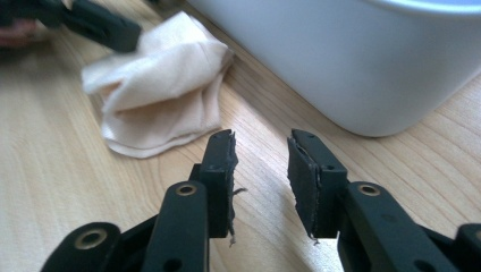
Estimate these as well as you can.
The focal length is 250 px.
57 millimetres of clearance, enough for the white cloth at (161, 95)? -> Nope.
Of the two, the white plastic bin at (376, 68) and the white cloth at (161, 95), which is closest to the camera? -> white plastic bin
